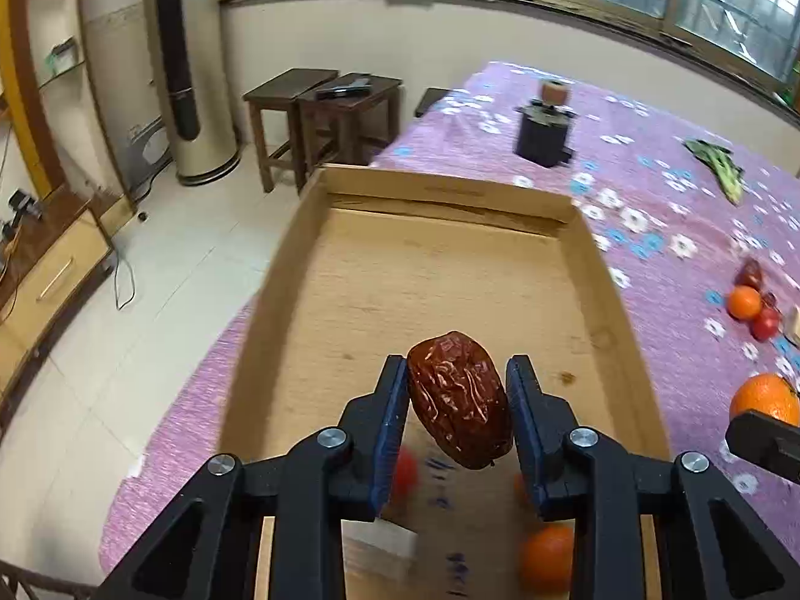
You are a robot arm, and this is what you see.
<question>How wide is the dried red date at column 456, row 387, so I know how far to open the claw?</question>
<answer>The dried red date at column 456, row 387: about 2.7 centimetres.</answer>
<question>Depth of the cardboard tray at column 385, row 261 from the viewer?</question>
<answer>About 25.4 centimetres from the camera.</answer>
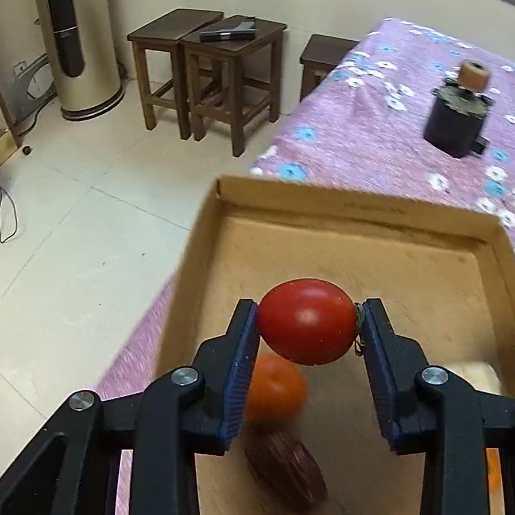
<question>How wide is the red tomato at column 308, row 318, so I know how far to open the claw?</question>
<answer>The red tomato at column 308, row 318: about 3.2 centimetres.</answer>
<question>Depth of the cardboard tray at column 442, row 270 from the viewer?</question>
<answer>About 23.7 centimetres from the camera.</answer>
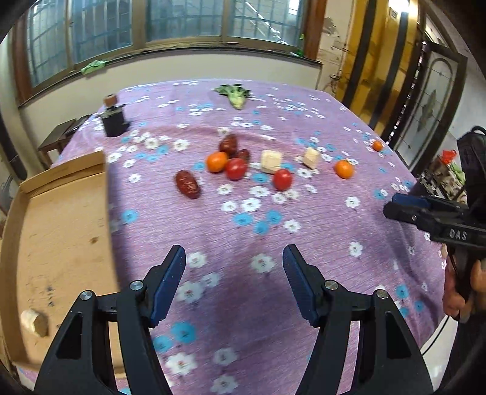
<question>Depth of the leafy green vegetable at column 237, row 94 from the viewer?</question>
<answer>About 46.3 centimetres from the camera.</answer>
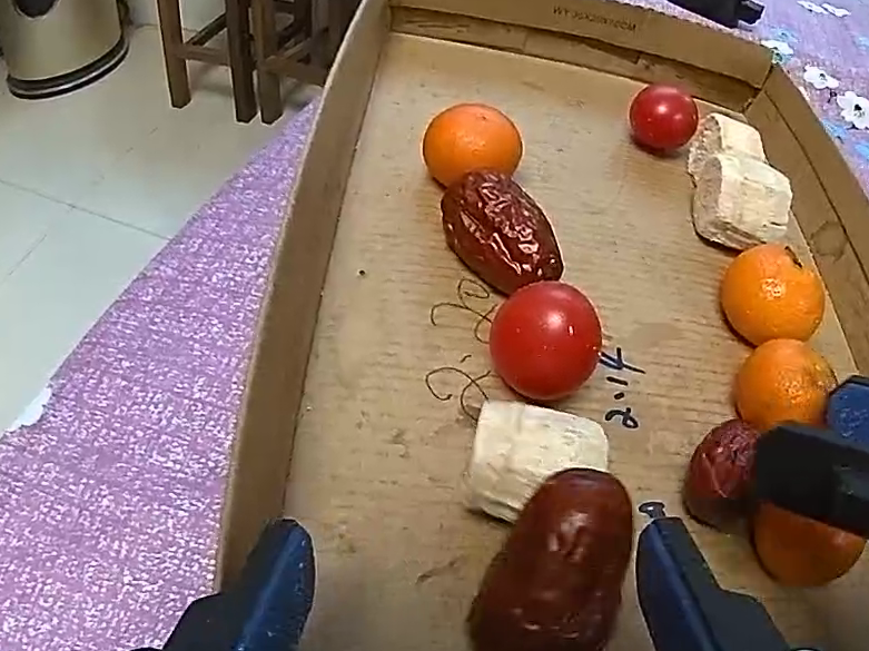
<question>Depth of the cardboard tray at column 374, row 335 from the viewer?</question>
<answer>About 19.3 centimetres from the camera.</answer>
